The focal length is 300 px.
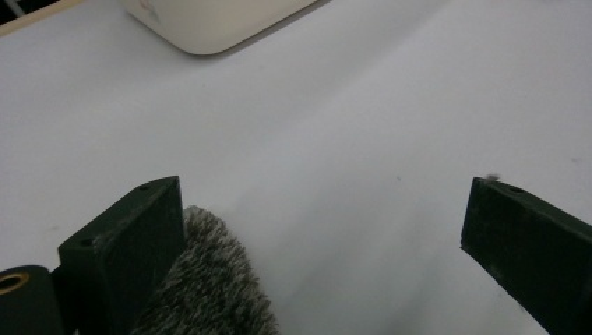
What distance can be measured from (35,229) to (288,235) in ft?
0.456

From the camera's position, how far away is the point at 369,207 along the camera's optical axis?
0.154 m

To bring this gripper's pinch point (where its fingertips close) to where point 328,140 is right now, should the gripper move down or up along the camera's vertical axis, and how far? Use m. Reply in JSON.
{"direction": "up", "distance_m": 0.024}

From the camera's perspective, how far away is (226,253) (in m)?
0.128

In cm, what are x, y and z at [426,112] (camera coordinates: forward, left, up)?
(19.1, -8.2, 3.5)

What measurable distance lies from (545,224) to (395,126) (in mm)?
124

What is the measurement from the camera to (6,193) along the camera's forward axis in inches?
7.12

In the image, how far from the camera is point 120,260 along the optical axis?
0.208ft

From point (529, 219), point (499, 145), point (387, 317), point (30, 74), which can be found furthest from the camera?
point (30, 74)

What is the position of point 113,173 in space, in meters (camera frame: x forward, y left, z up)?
(0.183, 0.111, -0.004)

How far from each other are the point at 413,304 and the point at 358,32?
0.210m

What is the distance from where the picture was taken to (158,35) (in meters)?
0.275

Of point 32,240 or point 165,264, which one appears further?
point 32,240

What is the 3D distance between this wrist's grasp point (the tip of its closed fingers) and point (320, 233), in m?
0.043

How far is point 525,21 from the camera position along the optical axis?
239 millimetres

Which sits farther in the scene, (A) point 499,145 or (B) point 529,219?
(A) point 499,145

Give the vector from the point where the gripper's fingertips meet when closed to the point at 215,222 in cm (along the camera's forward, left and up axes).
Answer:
(1.2, 4.3, -1.5)

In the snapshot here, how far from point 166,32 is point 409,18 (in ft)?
0.656

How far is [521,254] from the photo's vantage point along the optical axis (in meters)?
0.074

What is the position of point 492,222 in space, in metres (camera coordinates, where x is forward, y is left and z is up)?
(0.083, -0.054, -0.015)

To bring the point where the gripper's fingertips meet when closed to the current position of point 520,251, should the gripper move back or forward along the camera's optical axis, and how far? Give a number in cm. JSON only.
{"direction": "back", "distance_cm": 3.9}

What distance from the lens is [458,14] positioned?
0.834ft

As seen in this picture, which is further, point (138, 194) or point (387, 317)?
point (387, 317)

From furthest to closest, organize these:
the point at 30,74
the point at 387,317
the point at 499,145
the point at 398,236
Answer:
1. the point at 30,74
2. the point at 499,145
3. the point at 398,236
4. the point at 387,317

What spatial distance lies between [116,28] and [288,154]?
0.782 ft

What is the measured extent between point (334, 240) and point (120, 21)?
30.4cm

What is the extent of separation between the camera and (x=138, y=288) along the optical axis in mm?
70
